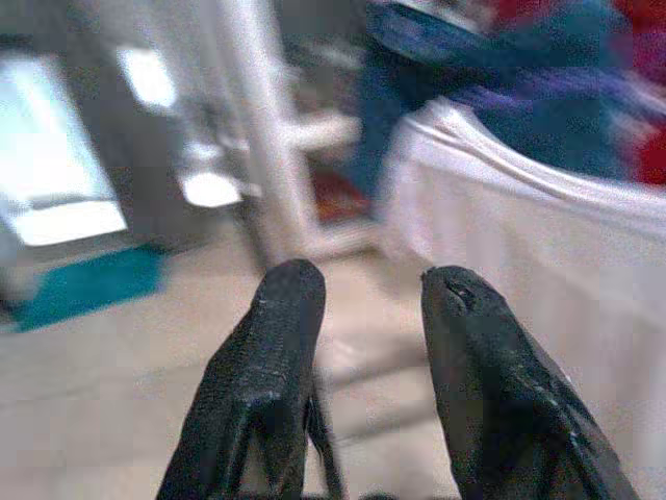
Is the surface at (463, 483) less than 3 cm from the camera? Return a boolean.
false
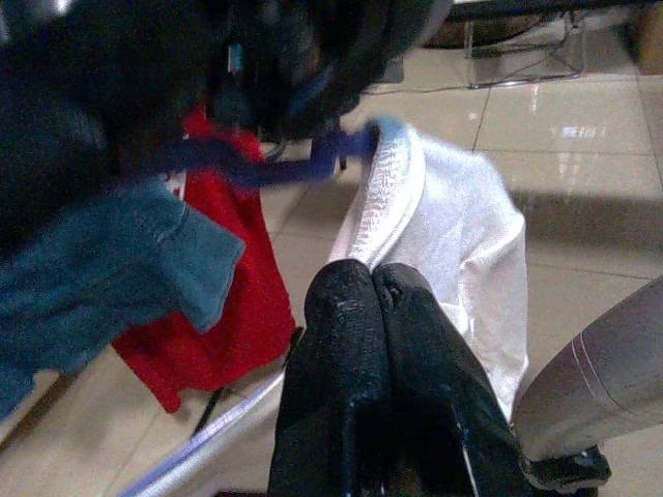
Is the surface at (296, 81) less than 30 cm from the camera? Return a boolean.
true
